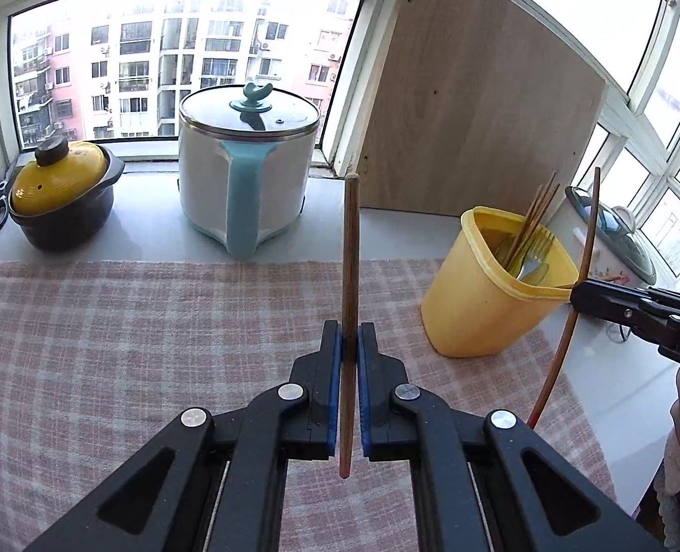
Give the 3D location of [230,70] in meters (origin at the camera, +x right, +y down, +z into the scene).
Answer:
(-0.176, -0.319, 0.389)

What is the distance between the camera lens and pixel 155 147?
1.385ft

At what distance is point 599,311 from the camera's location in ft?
0.416

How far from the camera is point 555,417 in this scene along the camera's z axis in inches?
11.76

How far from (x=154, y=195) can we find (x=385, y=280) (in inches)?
13.70

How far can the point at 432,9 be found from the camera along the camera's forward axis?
0.287 metres

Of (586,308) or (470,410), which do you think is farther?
(470,410)

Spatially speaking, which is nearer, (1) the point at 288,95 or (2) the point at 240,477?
(2) the point at 240,477

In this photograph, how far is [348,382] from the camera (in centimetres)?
11.9

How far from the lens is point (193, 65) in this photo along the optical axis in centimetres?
36.1

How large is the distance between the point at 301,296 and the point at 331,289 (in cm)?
3.7

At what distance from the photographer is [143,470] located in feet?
0.163

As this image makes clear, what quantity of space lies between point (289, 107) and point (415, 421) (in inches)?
13.96

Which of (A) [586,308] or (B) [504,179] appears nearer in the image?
(A) [586,308]

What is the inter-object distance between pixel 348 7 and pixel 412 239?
1.262ft

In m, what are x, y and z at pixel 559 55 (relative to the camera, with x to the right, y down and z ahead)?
(0.400, -0.390, 0.348)

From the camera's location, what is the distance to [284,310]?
0.320 m
